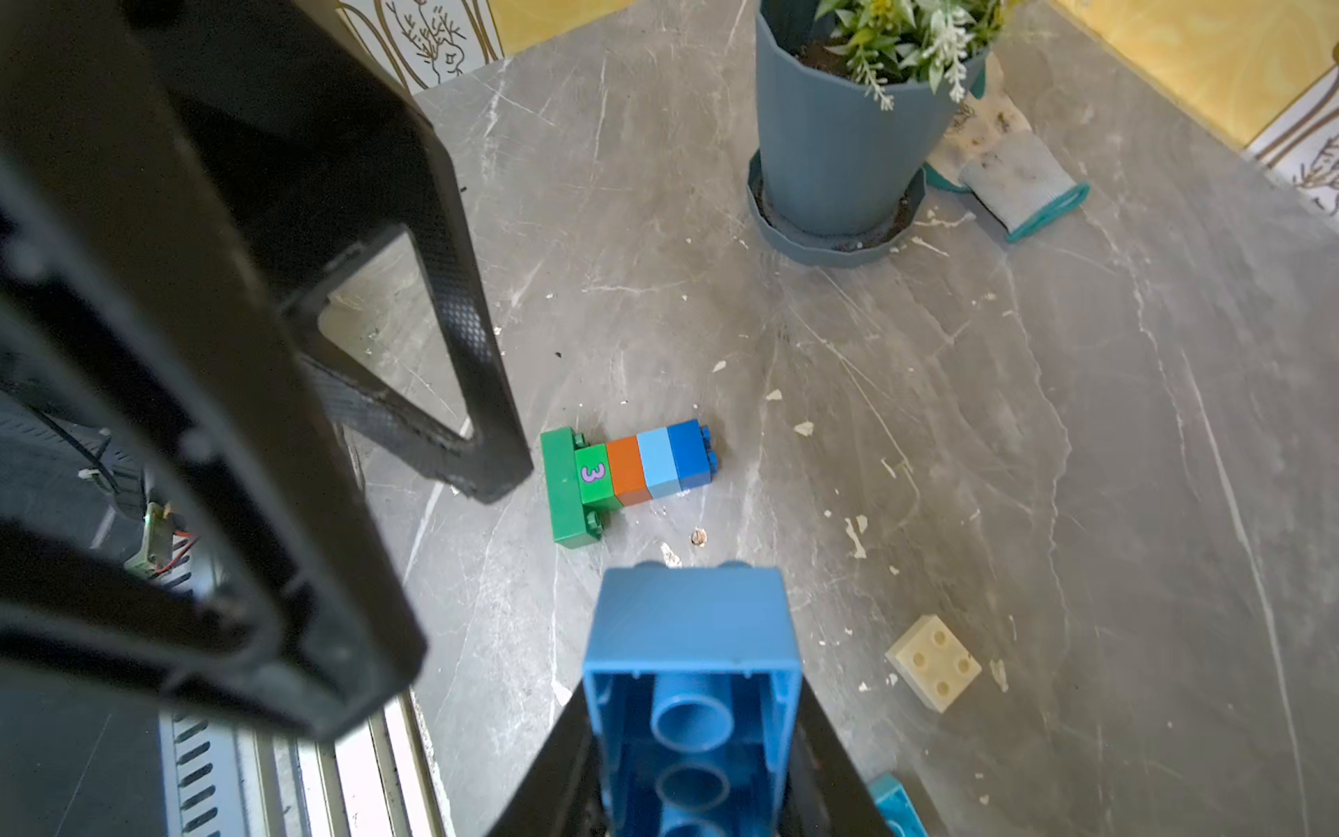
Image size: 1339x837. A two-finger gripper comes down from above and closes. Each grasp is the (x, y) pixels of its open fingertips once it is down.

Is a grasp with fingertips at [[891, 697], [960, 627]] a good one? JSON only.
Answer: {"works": true}

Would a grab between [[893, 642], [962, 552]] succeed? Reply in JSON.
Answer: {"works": false, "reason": "finger_hits_object"}

